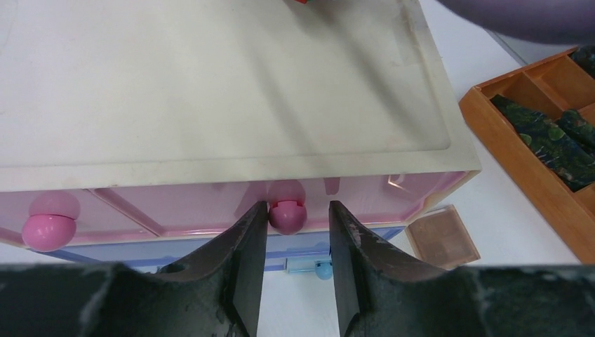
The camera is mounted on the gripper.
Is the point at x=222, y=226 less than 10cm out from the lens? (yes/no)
no
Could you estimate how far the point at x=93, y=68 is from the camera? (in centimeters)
13.4cm
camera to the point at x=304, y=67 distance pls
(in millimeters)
140mm
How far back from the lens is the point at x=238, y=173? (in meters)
0.114m
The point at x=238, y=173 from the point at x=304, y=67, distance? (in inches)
2.4in
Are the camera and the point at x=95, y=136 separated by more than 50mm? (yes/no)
yes
